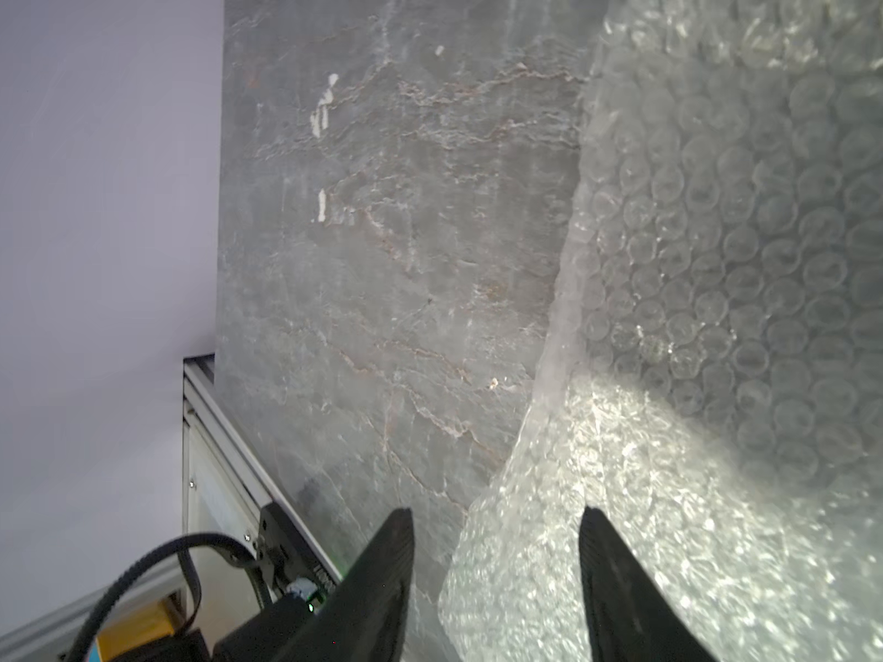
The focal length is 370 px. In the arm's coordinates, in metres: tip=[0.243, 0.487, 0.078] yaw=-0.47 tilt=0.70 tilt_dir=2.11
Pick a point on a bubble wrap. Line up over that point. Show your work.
Bubble wrap: pixel (775, 403)
Where the gripper would land: (586, 448)
Error right in the image ~ 0.056 m
Error up in the image ~ 0.026 m
Image right, in the arm's axes = (cos(yaw), sin(yaw)) = (cos(-0.47), sin(-0.47)) = (0.892, -0.453)
Image up, in the arm's axes = (-sin(yaw), cos(yaw)) = (0.453, 0.892)
Move = error right * image right + error up * image up = 0.056 * (0.892, -0.453) + 0.026 * (0.453, 0.892) = (0.062, -0.002) m
Goal = tip + move = (0.243, 0.487) + (0.062, -0.002) = (0.305, 0.485) m
Length of the move = sqrt(0.062**2 + (-0.002)**2) = 0.062 m
Lined up before the move (within 0.02 m)? 0.062 >= 0.02, so no
